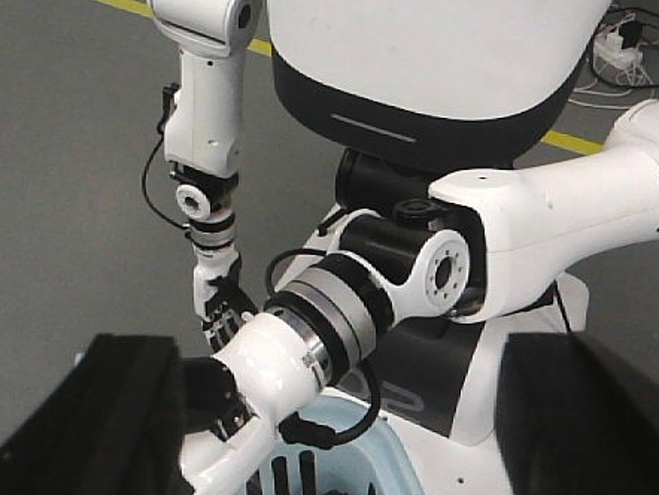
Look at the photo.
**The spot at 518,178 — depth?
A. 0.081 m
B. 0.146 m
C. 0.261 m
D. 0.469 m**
D

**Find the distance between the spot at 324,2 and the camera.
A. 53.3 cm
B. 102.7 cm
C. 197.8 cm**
A

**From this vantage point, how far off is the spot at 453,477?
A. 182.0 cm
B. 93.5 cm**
B

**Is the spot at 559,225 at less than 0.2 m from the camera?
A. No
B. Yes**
A

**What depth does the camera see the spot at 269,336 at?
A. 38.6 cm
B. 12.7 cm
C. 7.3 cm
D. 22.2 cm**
A

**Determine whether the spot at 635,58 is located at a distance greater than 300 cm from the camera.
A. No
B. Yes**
A

